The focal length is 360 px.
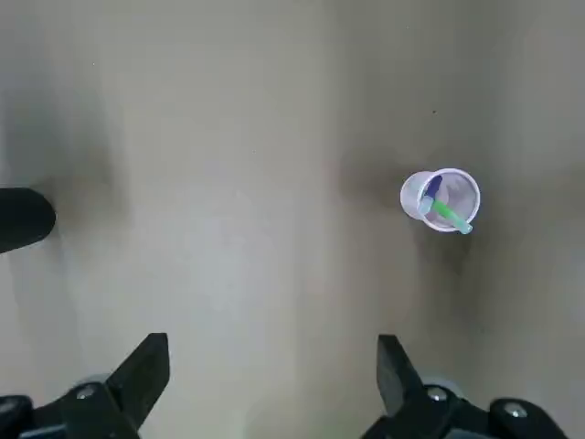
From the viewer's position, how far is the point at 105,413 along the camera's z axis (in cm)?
8.6

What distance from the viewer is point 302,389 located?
2.136ft

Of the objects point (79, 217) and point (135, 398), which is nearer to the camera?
point (135, 398)

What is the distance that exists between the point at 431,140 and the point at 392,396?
0.542 metres

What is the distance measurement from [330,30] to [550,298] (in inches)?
23.54

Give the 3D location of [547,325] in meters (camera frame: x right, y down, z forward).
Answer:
(0.458, 0.182, 0.634)

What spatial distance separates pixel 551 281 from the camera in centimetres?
62.2

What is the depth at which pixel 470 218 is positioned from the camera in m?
0.507

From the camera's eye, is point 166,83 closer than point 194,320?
Yes

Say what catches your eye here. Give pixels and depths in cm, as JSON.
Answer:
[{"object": "green pen", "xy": [448, 213], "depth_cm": 50.6}]

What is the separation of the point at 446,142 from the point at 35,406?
2.877ft

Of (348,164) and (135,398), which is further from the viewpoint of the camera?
(348,164)

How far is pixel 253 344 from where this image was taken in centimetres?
63.8

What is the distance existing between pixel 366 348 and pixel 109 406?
0.604m

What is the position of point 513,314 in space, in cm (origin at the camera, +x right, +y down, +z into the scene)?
(39.3, 16.1, 63.1)

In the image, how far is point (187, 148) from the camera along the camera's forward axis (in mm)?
585

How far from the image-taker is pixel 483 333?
0.636 meters

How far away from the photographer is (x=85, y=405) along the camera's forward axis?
92 millimetres
